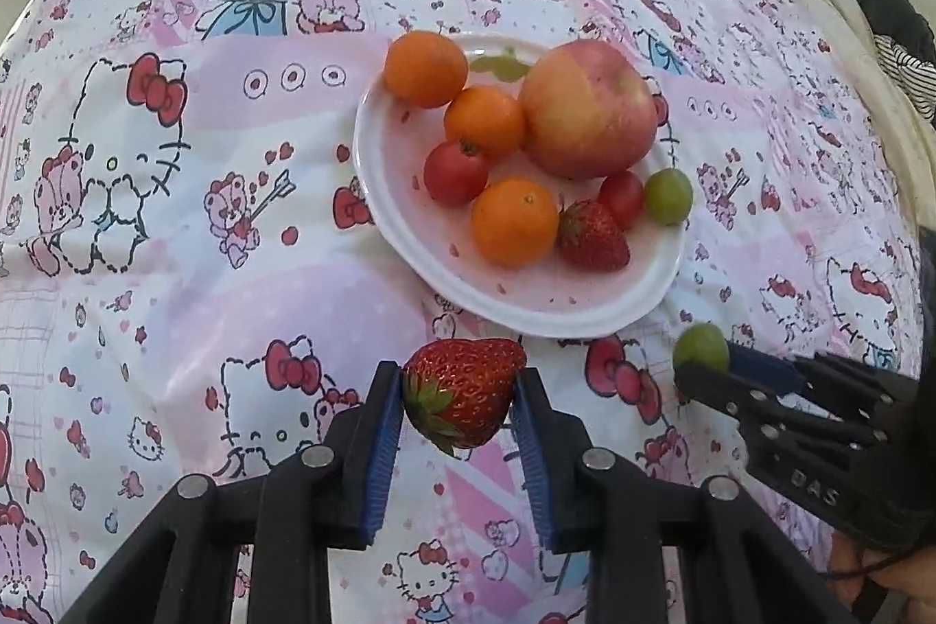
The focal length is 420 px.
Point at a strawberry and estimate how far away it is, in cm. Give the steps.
Position in the image: (593, 237)
Edge pixels: (568, 207), (609, 272)
Size in pixels = sqrt((609 - 568)^2 + (272 - 207)^2) = 77 px
True size: about 4.1 cm
Depth = focal length * true size / size in pixels = 420 * 4.1 / 77 = 22.4 cm
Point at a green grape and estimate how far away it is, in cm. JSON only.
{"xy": [668, 196], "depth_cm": 21.7}
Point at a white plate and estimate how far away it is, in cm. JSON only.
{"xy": [399, 235], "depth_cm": 18.1}
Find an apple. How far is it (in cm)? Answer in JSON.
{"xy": [588, 108], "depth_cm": 19.0}
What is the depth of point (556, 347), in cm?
20.2
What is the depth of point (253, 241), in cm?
18.7
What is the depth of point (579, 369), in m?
0.20
